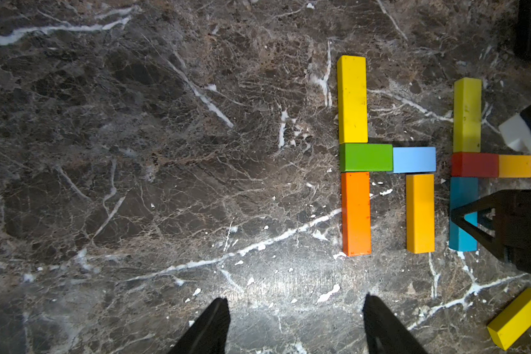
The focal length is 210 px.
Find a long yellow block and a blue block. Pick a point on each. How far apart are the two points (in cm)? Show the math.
Long yellow block: pixel (419, 183), depth ~ 25.9 cm
Blue block: pixel (413, 159), depth ~ 25.7 cm
Gap across the image ~ 2.8 cm
Depth gap = 25.9 - 25.7 = 0.2 cm
Straight-line distance = sqrt(gap across the image**2 + depth gap**2) = sqrt(2.8**2 + 0.2**2) = 2.8 cm
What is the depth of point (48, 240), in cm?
19.2
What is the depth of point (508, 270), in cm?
30.9
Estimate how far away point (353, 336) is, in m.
0.258
